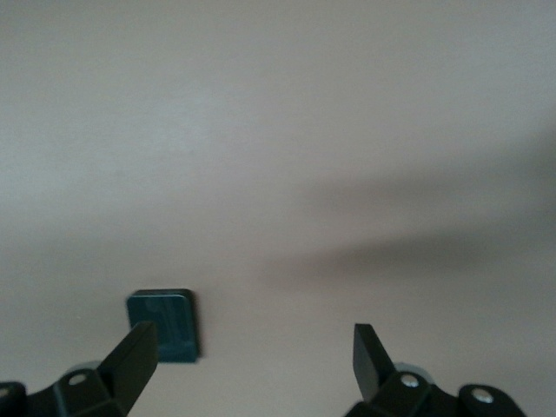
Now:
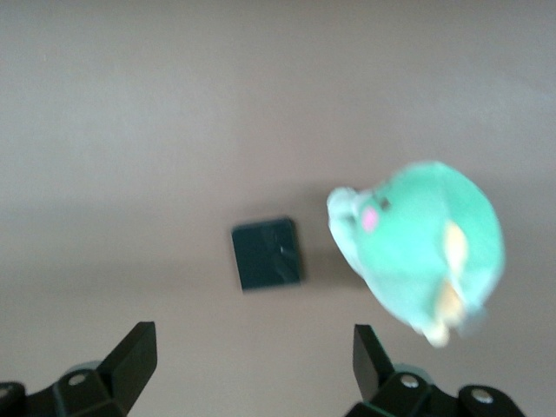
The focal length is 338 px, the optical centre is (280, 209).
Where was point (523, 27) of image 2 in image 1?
out of view
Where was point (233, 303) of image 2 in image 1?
[519, 266]
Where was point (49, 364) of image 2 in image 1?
[280, 370]
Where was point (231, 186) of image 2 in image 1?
[515, 110]
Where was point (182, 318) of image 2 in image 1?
[449, 294]
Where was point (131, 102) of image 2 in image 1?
[376, 21]
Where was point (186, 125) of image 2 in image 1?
[451, 39]
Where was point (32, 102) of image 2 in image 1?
[250, 46]
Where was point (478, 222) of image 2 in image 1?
out of view
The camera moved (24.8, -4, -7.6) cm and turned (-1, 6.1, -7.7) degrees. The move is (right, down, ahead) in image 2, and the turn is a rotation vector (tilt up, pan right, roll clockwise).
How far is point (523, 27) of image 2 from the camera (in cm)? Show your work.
Match in image 1: out of view, so can't triangulate
Estimated depth ≈ 35.5 cm
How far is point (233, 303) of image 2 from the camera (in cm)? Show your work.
Match in image 1: (519, 266)
Lens distortion: small
Without the rotation = (519, 266) rotated by (1, -6.1, 7.7) degrees = (460, 284)
Shift in x = 460 − 233 = 227 px
Pixels from centre = 460 − 280 = 180 px
Depth = (focal length × move right − pixels from centre × move ahead) ÷ shift = (338 × 24.8 − 180 × (-7.6)) ÷ 227 = (8382.4 − (-1368)) ÷ 227 = 9750.4 ÷ 227 = 43.0 cm
